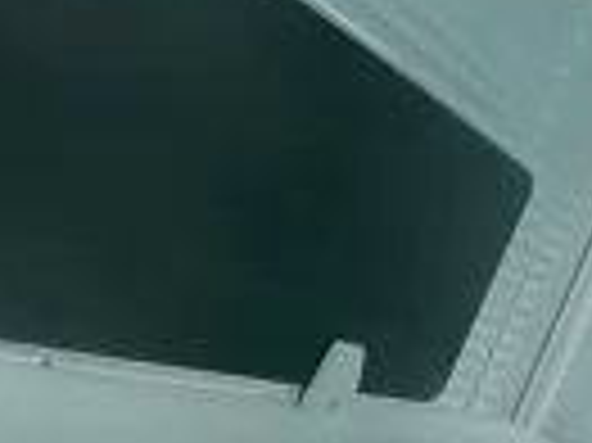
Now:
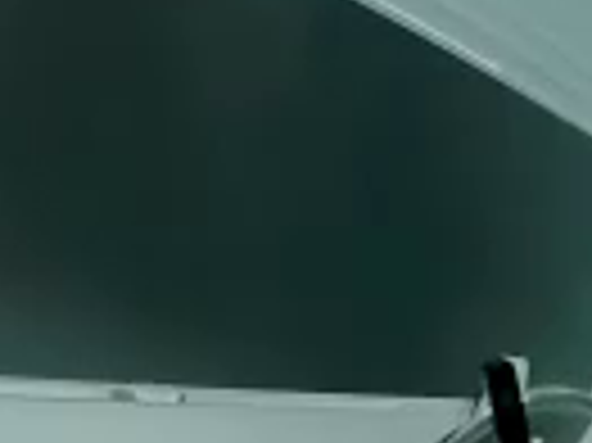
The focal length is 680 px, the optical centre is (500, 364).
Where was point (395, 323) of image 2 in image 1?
[205, 297]
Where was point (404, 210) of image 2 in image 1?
[224, 168]
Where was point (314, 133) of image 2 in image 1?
[120, 62]
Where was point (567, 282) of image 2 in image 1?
[418, 280]
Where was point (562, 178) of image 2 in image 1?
[419, 162]
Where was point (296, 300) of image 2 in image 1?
[82, 254]
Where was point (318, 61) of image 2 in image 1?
out of view
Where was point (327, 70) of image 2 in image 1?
out of view
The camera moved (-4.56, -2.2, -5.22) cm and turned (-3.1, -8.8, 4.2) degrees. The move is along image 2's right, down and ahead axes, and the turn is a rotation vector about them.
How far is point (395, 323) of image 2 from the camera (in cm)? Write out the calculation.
Same point in image 1: (205, 297)
Lens distortion: too large to triangulate
Estimated depth ≈ 45.5 cm
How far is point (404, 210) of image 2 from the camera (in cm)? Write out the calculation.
Same point in image 1: (224, 168)
Lens distortion: too large to triangulate
Estimated depth ≈ 42.7 cm
